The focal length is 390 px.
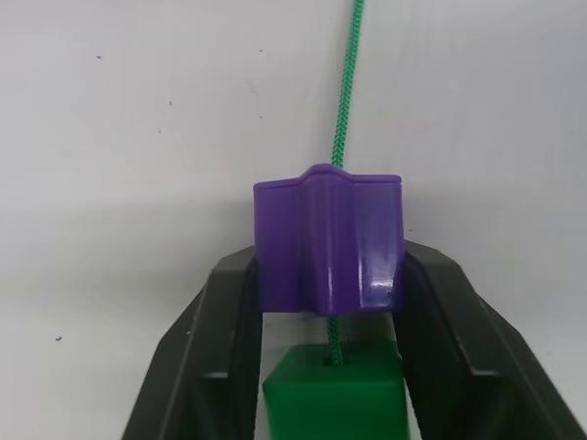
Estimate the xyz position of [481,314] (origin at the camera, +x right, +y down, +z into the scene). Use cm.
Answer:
(3.1, 1.6, 6.4)

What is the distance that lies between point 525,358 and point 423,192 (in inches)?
1.89

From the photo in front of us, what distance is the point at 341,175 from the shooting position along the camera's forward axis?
0.08 metres

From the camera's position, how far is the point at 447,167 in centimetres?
9.9

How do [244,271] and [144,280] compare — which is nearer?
[244,271]

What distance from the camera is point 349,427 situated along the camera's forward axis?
7.8 cm

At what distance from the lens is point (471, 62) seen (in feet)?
0.33

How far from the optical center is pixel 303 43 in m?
0.11

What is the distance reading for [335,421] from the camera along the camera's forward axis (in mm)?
79

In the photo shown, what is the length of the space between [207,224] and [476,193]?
73mm

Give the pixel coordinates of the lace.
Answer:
(346,102)

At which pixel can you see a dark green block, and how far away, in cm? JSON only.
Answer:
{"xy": [333, 396], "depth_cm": 7.9}

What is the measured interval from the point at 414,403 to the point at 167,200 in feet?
0.28

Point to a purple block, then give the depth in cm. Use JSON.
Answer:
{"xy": [327, 242], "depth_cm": 7.6}

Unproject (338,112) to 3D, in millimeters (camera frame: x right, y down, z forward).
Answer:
(12, -29, 104)

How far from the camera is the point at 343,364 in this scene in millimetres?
89

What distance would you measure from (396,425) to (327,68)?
0.09m

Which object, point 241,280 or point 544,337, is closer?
point 241,280

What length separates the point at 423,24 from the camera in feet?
0.33

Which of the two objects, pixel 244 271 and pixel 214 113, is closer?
pixel 244 271
